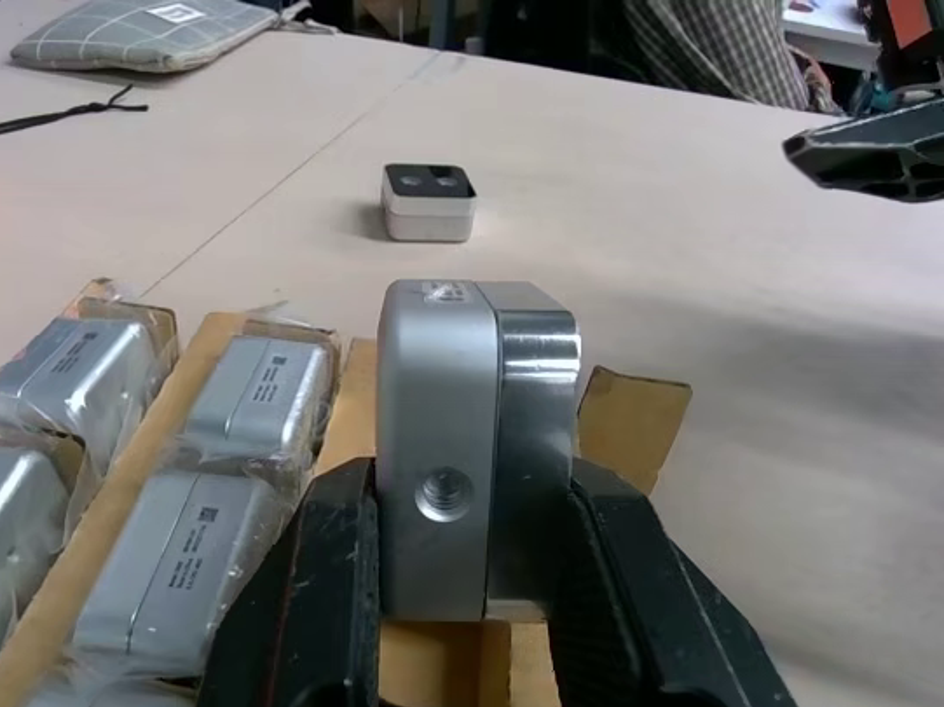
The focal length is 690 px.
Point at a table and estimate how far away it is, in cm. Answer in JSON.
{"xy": [735, 315], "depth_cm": 29.3}
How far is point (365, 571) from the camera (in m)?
0.070
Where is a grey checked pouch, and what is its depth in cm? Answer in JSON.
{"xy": [143, 28], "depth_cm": 47.6}
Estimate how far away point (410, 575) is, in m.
0.087
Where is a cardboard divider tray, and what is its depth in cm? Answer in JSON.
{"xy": [622, 411], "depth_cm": 17.6}
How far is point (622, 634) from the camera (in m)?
0.062
